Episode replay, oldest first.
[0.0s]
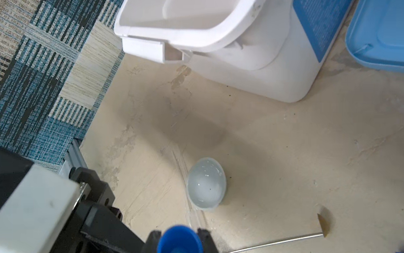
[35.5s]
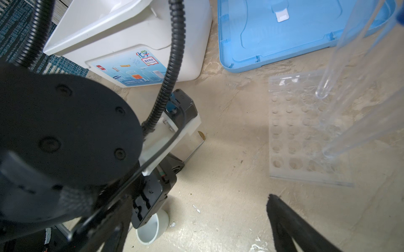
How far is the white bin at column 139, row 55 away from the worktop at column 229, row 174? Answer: About 9.8 inches, straight-line.
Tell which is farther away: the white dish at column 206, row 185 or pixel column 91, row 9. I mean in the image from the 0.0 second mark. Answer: Probably pixel column 91, row 9.
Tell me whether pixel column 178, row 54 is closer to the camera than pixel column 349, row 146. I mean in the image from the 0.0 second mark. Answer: yep
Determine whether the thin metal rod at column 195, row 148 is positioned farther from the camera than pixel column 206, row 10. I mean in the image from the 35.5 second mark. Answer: nope
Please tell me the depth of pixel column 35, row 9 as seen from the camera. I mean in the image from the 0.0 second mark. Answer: The depth is 21.9 inches.
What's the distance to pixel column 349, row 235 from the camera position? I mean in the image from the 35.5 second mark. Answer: 5.9 inches from the camera.
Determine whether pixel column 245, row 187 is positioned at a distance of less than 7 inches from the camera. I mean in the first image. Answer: nope
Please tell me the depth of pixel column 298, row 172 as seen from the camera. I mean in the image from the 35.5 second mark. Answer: 7.3 inches or so.
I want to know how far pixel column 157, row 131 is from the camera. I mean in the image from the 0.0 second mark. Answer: Pixel column 157, row 131 sits about 17.7 inches away.
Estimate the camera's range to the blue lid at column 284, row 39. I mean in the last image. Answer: The blue lid at column 284, row 39 sits about 9.9 inches away.
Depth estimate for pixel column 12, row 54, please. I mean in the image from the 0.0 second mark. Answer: Depth: 22.1 inches.
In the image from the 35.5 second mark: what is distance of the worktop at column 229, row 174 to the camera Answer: I'd estimate 8.8 inches.
